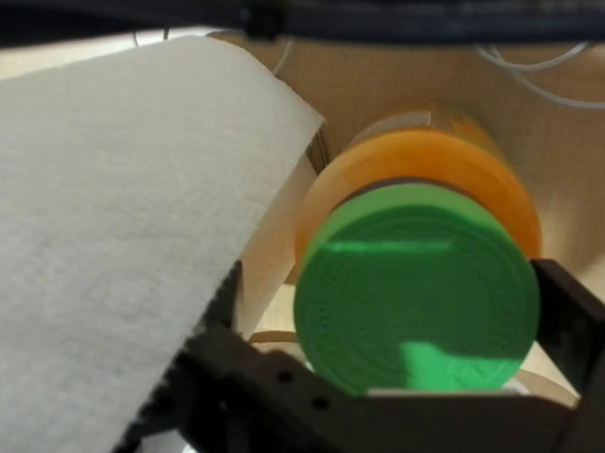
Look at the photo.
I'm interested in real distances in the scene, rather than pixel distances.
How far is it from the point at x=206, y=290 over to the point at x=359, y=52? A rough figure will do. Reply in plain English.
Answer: The distance separating the point at x=206, y=290 and the point at x=359, y=52 is roughly 23 cm.
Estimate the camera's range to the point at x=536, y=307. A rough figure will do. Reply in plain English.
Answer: The distance between the lens and the point at x=536, y=307 is 15 cm.
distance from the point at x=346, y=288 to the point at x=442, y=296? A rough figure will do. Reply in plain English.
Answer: The actual distance between the point at x=346, y=288 and the point at x=442, y=296 is close to 3 cm.
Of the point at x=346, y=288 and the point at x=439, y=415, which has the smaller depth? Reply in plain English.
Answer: The point at x=346, y=288 and the point at x=439, y=415 differ in depth, and the closer of them is the point at x=439, y=415.
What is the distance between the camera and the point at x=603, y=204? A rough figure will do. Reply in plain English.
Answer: Looking through the camera, the point at x=603, y=204 is about 31 cm away.
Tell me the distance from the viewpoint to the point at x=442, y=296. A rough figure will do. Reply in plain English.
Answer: The camera is separated from the point at x=442, y=296 by 15 cm.
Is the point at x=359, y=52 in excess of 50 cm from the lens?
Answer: No.
